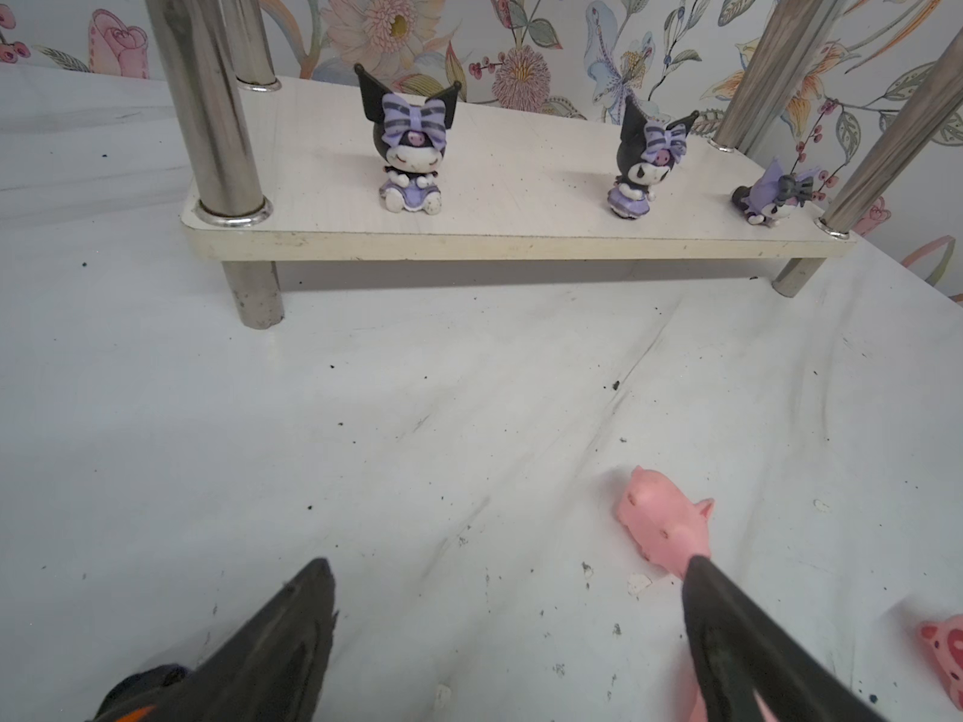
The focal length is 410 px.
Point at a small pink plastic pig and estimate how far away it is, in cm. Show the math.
Pixel: (666, 522)
Edges: (647, 560), (681, 493)
Apparent span = √((681 - 647)² + (560 - 493)²) = 75 px
Real span ≈ 3.3 cm
Depth = focal length · real span / apparent span = 410 · 3.3 / 75 = 18.0 cm
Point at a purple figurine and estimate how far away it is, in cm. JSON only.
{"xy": [654, 146], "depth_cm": 24.3}
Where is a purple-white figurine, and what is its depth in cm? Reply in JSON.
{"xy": [758, 199], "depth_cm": 31.9}
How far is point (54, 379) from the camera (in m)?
0.188
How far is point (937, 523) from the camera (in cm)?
25.5
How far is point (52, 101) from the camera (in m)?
0.334
